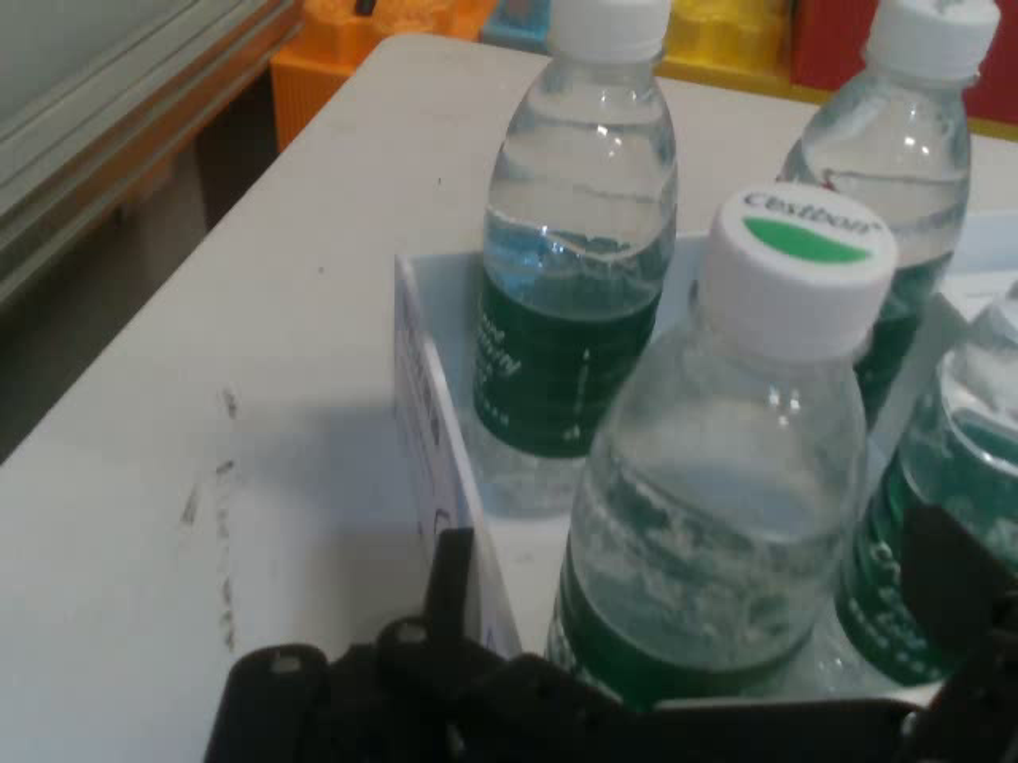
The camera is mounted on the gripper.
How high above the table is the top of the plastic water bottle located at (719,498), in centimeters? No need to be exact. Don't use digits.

nineteen centimetres

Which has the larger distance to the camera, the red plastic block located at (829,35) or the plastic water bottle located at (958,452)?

the red plastic block

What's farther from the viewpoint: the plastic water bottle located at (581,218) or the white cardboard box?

the white cardboard box

